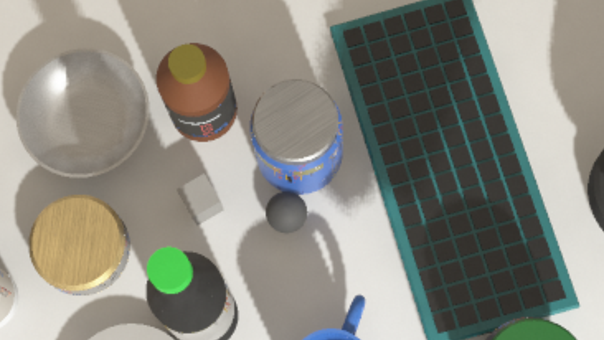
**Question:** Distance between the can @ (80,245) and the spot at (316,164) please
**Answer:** Roughly 21.9 centimetres.

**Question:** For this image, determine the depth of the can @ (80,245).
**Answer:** I'd estimate 106.6 centimetres.

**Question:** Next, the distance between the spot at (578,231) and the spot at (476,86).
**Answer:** The distance is about 15.3 centimetres.

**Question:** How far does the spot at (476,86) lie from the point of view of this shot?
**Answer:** The camera is 110.9 centimetres from the spot at (476,86).

